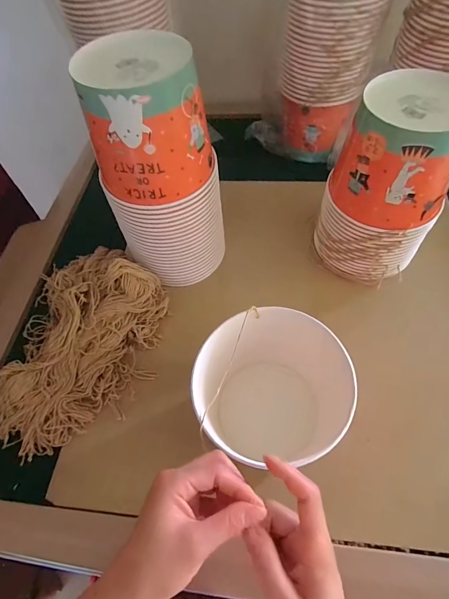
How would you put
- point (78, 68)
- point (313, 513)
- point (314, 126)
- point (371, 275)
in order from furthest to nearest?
1. point (314, 126)
2. point (371, 275)
3. point (78, 68)
4. point (313, 513)

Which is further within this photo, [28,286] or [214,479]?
[28,286]

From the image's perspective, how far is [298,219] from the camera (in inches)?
26.15

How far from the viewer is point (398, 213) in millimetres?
431

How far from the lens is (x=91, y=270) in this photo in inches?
20.57

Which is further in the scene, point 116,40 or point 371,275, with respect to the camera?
point 371,275

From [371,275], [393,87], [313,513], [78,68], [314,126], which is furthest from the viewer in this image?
[314,126]

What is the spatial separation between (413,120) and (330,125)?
288mm

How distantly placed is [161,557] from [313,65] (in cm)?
68.1

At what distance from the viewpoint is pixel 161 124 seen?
347 millimetres

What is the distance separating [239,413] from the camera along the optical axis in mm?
446

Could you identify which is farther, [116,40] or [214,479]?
[116,40]

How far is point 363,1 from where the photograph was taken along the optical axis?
48.4cm

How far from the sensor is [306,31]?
52.5 cm

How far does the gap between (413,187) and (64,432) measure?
1.788 ft

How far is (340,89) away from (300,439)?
57.0 centimetres

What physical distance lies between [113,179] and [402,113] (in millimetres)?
348

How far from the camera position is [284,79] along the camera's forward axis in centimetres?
61.5

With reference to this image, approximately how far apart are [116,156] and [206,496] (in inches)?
14.03

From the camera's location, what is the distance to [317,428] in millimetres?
419

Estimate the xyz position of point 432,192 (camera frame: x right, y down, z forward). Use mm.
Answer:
(257, -131, 411)

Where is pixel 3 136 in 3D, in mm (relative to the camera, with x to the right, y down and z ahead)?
(-682, -504, 1031)

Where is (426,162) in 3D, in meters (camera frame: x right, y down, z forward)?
(0.230, -0.156, 0.379)
